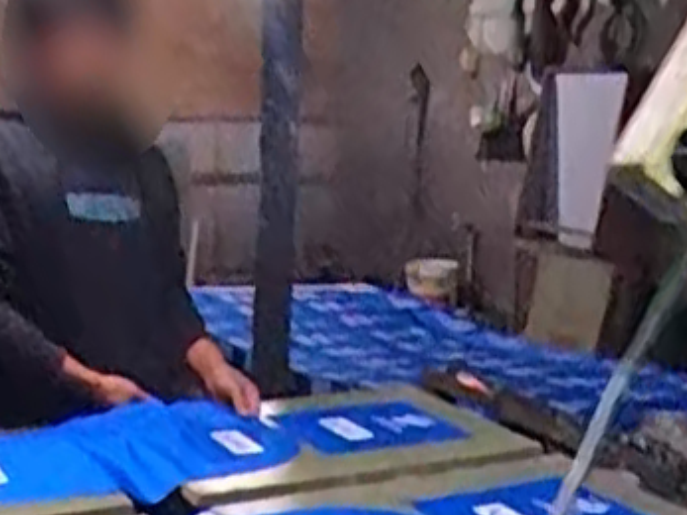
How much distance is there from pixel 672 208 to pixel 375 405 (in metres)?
1.610

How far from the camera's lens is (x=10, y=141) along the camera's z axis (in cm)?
204.1

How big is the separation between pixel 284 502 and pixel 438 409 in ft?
1.650

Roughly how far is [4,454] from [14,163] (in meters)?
0.498

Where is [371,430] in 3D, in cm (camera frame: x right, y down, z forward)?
(4.9, 30.6, 221.5)

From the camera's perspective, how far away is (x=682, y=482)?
7.222 feet

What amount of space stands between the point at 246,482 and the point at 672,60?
1.298 meters

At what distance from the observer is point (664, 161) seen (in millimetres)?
687

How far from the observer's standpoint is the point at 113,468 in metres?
2.098

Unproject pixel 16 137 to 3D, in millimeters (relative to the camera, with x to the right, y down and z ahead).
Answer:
(-518, -190, 2021)

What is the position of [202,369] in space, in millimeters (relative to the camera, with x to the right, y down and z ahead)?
(-268, 214, 2416)

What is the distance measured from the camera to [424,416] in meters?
2.232

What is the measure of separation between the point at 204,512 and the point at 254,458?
1.039 feet

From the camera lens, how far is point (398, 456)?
1.987 metres

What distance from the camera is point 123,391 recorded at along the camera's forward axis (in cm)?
217.3

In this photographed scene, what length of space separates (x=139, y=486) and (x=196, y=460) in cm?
10.5

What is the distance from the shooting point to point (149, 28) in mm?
2621

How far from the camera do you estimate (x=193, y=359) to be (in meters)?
2.324
